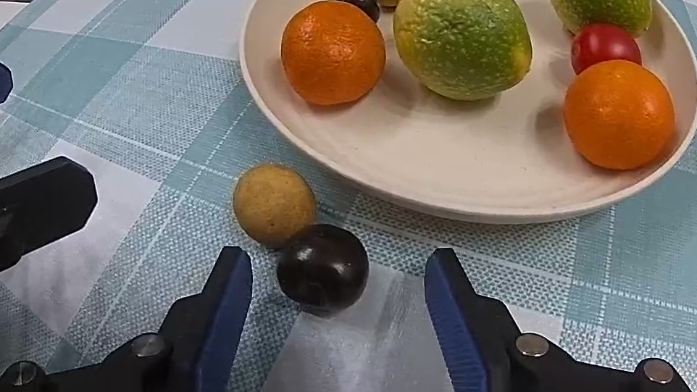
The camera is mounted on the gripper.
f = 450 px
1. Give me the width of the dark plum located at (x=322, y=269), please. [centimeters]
~2.5 cm.
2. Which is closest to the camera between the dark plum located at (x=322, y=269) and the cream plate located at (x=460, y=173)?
The dark plum.
